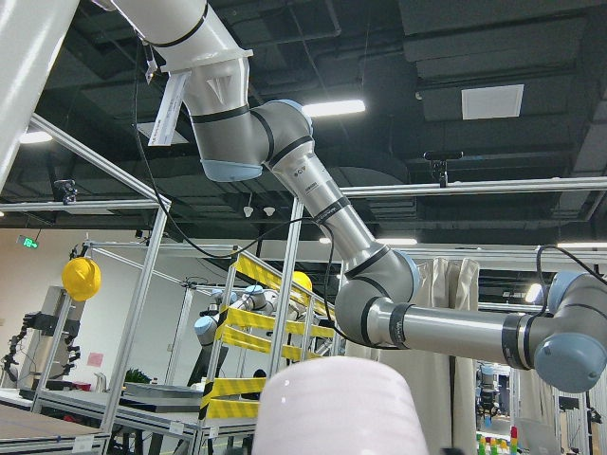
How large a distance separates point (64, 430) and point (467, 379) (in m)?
1.476

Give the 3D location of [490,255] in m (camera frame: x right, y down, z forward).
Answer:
(0.816, 0.129, 1.922)

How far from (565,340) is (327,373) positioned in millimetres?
482

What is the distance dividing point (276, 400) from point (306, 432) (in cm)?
2.1

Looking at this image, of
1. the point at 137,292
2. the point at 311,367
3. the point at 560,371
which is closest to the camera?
the point at 311,367

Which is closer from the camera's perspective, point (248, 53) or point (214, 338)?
point (248, 53)

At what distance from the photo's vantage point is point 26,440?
4.194ft

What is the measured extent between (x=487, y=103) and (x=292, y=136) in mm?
3883

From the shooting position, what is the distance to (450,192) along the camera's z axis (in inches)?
56.33

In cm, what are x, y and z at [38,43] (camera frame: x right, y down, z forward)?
(-28.2, -19.4, 46.3)

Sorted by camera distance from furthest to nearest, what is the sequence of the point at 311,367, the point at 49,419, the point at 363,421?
the point at 49,419 → the point at 311,367 → the point at 363,421

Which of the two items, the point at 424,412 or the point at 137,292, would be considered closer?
the point at 424,412

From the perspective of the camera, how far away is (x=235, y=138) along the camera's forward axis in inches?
32.11

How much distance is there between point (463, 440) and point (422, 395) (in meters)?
0.215

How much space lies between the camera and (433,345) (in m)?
0.642

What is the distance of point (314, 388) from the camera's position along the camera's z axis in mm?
155

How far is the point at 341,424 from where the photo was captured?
0.460ft

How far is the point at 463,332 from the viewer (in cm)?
61.3

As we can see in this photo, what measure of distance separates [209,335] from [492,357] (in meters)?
2.207

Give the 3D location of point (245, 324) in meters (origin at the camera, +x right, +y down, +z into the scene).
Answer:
(-0.338, 0.560, 2.489)

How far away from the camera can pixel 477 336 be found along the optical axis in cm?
60.0

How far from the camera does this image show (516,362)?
573mm
